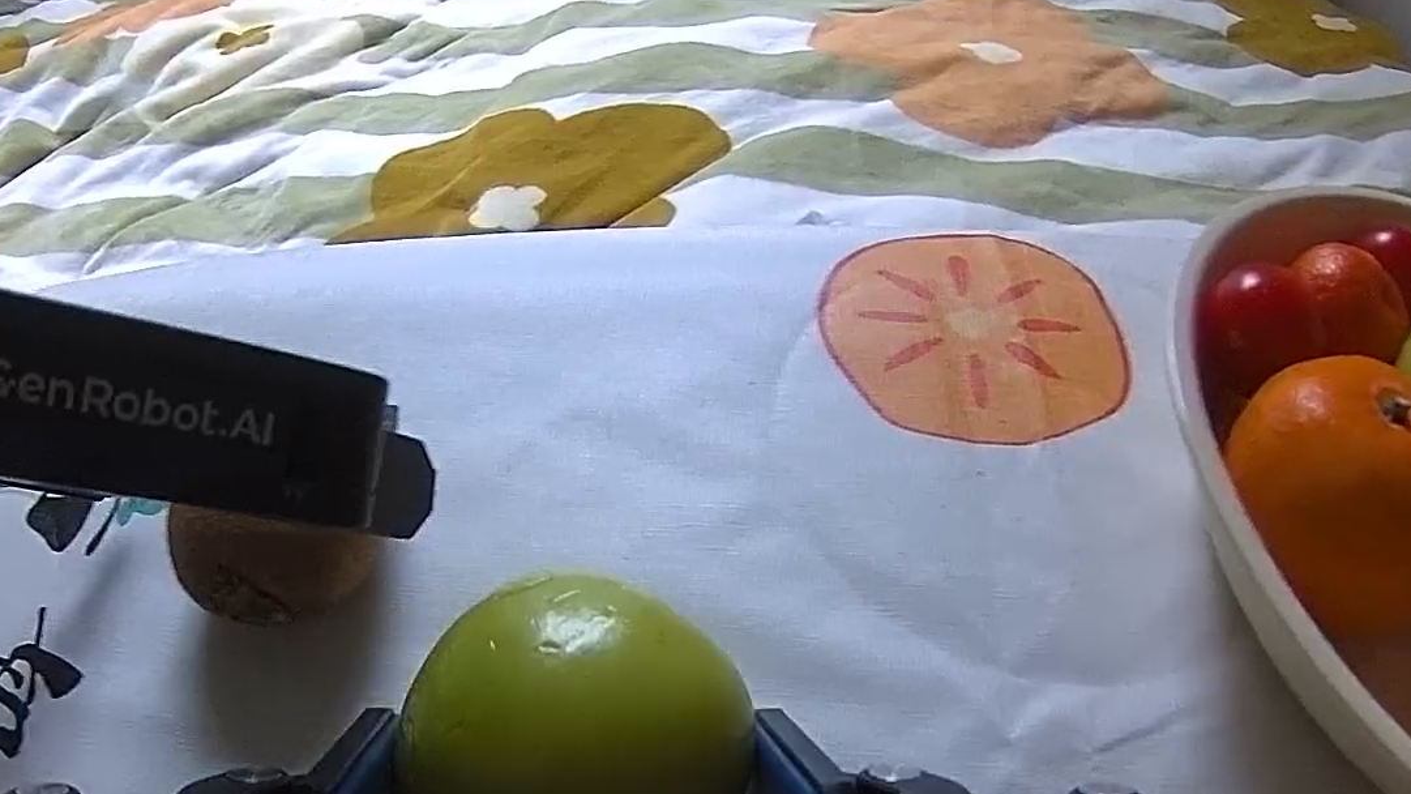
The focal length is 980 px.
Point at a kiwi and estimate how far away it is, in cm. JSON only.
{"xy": [266, 572], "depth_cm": 18.4}
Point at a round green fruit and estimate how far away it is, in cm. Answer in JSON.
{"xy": [573, 742], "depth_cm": 11.3}
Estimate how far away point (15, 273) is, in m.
0.724
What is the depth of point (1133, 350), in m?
0.215
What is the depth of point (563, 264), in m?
0.271
